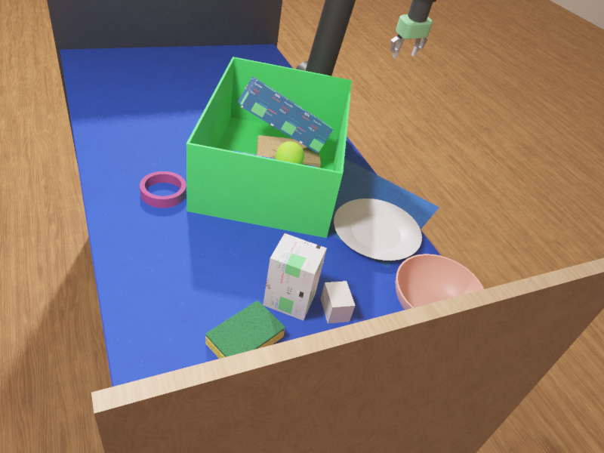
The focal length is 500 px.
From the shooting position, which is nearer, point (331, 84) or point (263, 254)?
point (263, 254)

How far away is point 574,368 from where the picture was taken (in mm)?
1889

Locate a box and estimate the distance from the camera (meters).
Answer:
[285,115], 1.120 meters

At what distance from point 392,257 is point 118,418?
0.69 m

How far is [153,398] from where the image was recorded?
0.44m

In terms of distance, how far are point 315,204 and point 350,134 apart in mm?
1952

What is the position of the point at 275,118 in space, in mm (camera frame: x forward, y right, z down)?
(1119, -58, -239)

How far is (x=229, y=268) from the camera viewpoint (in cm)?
96.2

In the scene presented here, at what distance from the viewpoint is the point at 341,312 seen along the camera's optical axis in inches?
34.91

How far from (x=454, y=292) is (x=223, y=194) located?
1.627ft

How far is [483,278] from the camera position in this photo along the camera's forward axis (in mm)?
2169

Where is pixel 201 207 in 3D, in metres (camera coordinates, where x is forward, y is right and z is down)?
(1.049, -0.210, -0.040)

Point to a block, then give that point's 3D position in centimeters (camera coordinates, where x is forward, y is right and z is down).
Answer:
[337, 302], at (87.9, 6.1, 13.2)

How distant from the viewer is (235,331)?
2.707 feet

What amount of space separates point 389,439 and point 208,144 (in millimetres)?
712

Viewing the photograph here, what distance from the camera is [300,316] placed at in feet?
2.93

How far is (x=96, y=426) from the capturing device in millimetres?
1474

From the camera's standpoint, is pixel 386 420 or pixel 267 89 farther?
pixel 267 89

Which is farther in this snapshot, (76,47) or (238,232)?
(76,47)

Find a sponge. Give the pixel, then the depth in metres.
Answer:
[245,331], 0.828 metres
